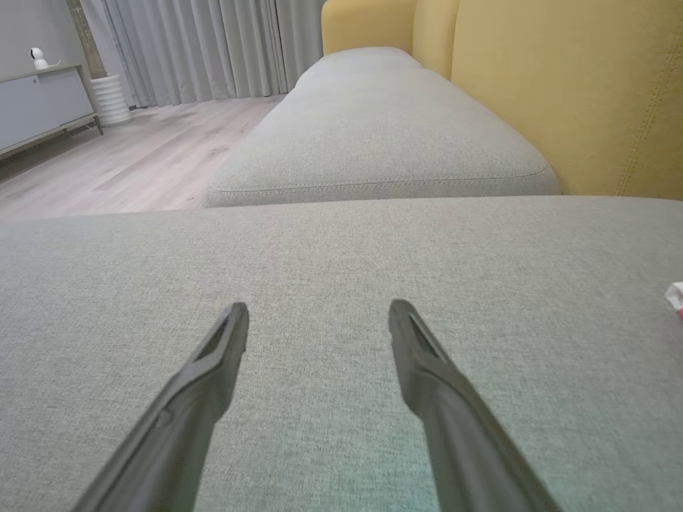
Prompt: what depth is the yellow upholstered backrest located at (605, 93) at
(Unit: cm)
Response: 48.5cm

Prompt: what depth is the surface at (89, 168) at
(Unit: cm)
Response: 184.4cm

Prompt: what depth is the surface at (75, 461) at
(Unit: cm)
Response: 13.9cm

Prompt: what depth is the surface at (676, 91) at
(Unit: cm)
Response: 41.4cm

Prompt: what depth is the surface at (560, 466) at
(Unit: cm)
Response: 13.5cm

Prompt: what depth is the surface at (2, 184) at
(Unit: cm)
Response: 176.0cm

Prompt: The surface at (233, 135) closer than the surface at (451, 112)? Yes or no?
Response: No

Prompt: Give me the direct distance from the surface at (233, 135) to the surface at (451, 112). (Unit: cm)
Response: 179.3cm

